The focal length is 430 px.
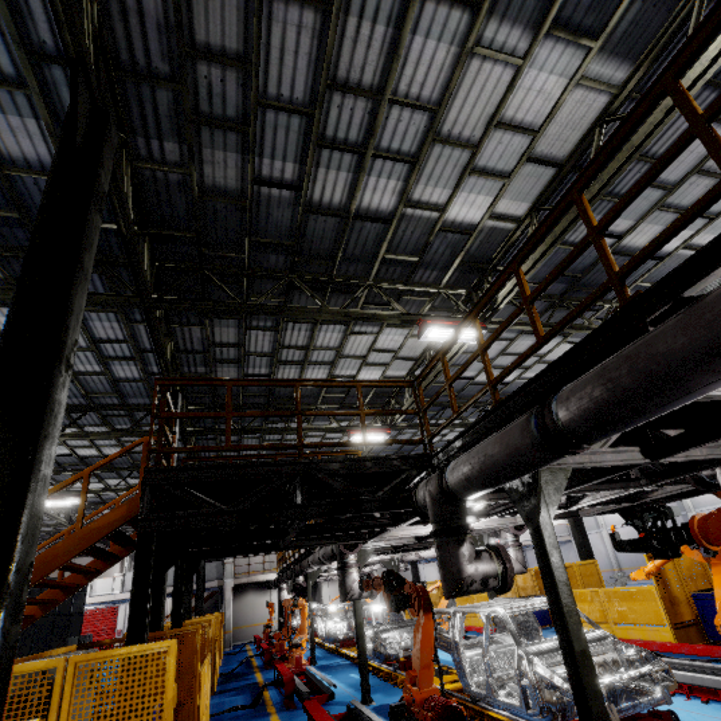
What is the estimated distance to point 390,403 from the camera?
57.1ft

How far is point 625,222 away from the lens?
31.9 ft

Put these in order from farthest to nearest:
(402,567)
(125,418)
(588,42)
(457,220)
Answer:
(402,567), (125,418), (457,220), (588,42)

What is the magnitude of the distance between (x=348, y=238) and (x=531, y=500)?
22.1 feet

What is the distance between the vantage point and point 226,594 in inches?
1126

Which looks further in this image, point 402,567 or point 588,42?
point 402,567

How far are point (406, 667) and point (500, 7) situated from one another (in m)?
14.5

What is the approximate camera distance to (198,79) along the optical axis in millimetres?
6356

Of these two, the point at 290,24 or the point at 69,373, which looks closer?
the point at 69,373

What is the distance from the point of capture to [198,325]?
11.5 metres

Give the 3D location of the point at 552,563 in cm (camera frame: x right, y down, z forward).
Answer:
(188, 199, 404)

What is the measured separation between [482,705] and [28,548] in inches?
313

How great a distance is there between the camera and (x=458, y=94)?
6.85 m

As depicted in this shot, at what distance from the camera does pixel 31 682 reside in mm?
4156

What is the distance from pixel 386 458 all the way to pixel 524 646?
363 cm

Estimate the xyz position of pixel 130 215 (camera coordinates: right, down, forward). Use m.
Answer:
(-3.59, -2.26, 7.05)

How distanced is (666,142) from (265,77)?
729 cm

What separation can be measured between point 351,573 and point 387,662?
5.15m

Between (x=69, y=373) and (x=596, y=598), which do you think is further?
(x=596, y=598)

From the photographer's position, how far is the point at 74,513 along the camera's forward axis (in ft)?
88.0

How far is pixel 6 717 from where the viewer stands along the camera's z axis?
13.1 feet

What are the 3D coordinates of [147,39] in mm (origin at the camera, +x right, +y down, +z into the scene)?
(-2744, -4141, 5887)

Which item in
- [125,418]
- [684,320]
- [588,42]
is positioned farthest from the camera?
[125,418]
